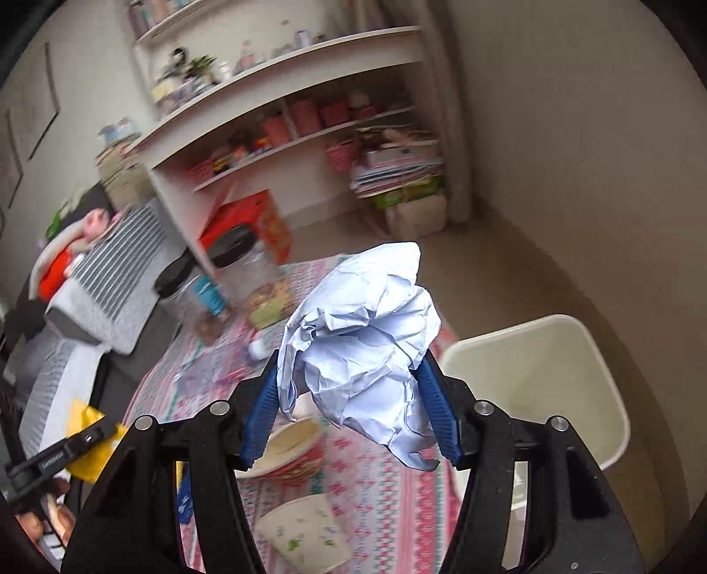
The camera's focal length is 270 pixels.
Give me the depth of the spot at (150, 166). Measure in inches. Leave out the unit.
26.9
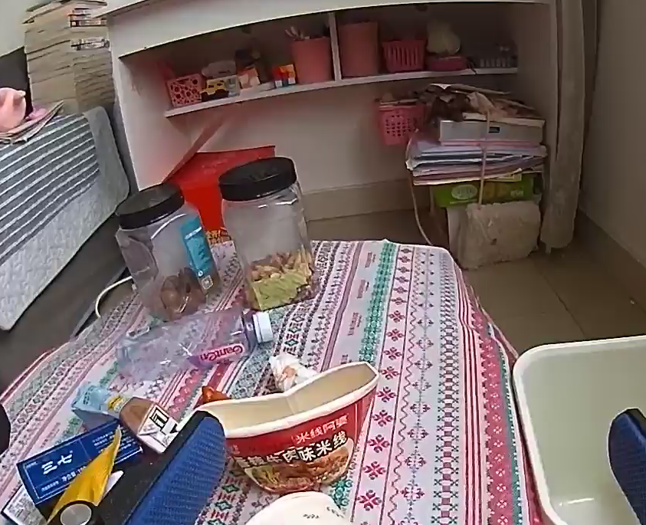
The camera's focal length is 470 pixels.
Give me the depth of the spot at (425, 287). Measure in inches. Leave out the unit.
22.8
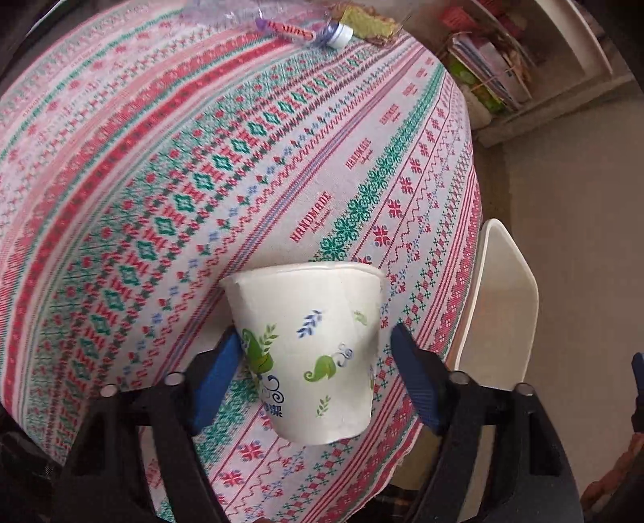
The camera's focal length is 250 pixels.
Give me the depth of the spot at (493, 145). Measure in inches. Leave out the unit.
30.3
